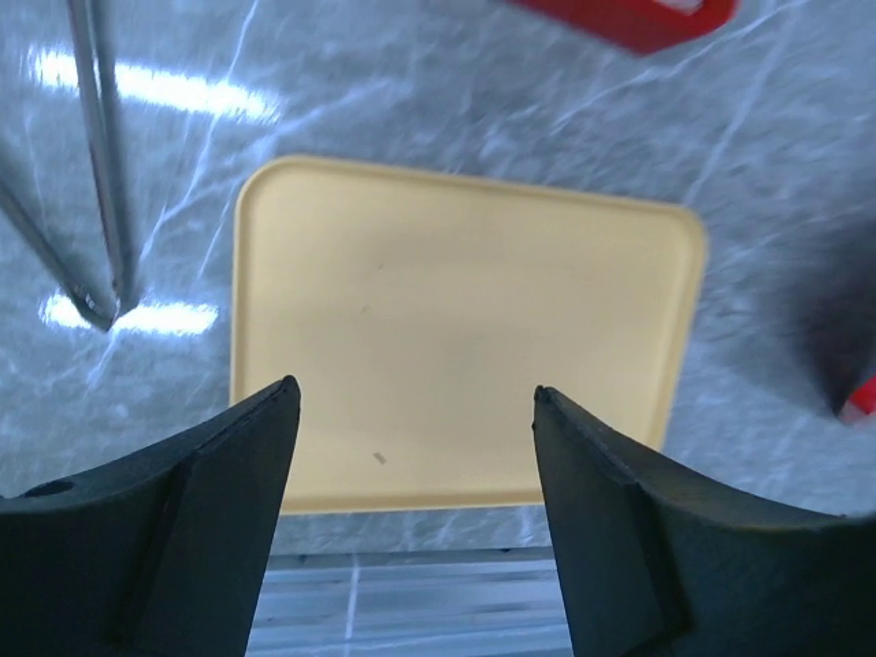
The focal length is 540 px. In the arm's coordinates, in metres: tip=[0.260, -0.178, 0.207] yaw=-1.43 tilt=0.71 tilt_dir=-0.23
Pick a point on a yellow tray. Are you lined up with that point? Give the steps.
Yellow tray: at (418, 297)
Going straight down, the gripper lands at: (335, 293)
Offset right in the image ~ 0.051 m
Offset up in the image ~ -0.004 m
Image right, in the arm's axes = (cos(yaw), sin(yaw)) = (cos(-1.43), sin(-1.43)) = (0.140, -0.990)
Image up, in the arm's axes = (-sin(yaw), cos(yaw)) = (0.990, 0.140)
Move = offset right * image right + offset up * image up = 0.051 * (0.140, -0.990) + (-0.004) * (0.990, 0.140) = (0.003, -0.051) m
Target = tip + move = (0.260, -0.178) + (0.003, -0.051) = (0.263, -0.229) m
Length of the move = sqrt(0.003**2 + (-0.051)**2) = 0.051 m
Lined up (within 0.02 m)? 0.051 >= 0.02, so no
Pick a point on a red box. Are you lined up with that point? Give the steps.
Red box: at (646, 26)
Going straight down, the gripper lands at: (335, 293)
Offset right in the image ~ 0.167 m
Offset up in the image ~ 0.149 m
Image right, in the arm's axes = (cos(yaw), sin(yaw)) = (cos(-1.43), sin(-1.43)) = (0.140, -0.990)
Image up, in the arm's axes = (-sin(yaw), cos(yaw)) = (0.990, 0.140)
Move = offset right * image right + offset up * image up = 0.167 * (0.140, -0.990) + 0.149 * (0.990, 0.140) = (0.171, -0.144) m
Target = tip + move = (0.260, -0.178) + (0.171, -0.144) = (0.431, -0.322) m
Length of the move = sqrt(0.171**2 + (-0.144)**2) = 0.224 m
Lined up (within 0.02 m)? 0.224 >= 0.02, so no
